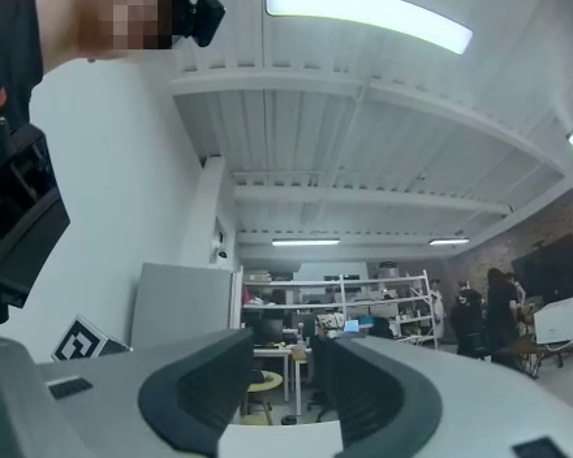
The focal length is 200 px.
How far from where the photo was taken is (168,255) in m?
1.40

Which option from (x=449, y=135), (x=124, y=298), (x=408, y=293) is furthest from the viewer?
(x=408, y=293)

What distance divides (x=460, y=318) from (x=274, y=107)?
383.7 cm

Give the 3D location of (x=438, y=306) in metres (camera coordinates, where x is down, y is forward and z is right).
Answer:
(1.965, 4.082, 3.874)

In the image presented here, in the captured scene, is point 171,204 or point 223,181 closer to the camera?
point 171,204

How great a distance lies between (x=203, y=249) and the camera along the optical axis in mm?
1677

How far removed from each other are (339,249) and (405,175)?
2.37 m

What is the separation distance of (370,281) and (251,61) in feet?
12.79

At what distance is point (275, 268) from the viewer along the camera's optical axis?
15.375ft

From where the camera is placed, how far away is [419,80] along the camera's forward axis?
49.59 inches

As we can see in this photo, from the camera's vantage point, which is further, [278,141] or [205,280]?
[278,141]

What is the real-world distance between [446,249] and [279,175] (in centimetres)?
474.9

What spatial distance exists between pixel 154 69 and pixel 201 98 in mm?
535

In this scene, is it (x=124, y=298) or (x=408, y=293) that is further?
(x=408, y=293)

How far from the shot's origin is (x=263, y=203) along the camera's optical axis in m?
3.16

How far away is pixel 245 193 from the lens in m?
2.67

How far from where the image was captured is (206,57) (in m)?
1.19

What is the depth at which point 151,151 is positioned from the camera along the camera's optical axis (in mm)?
1148

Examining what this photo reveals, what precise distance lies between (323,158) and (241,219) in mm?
2027

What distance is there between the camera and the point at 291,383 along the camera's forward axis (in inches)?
104.73

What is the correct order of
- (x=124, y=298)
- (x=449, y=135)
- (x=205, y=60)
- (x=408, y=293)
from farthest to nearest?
(x=408, y=293), (x=449, y=135), (x=205, y=60), (x=124, y=298)

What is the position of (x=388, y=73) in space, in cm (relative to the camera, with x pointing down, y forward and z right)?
(-128.4, 126.6, 83.7)

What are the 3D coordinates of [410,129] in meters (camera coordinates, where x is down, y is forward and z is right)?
(-1.058, 1.752, 1.310)
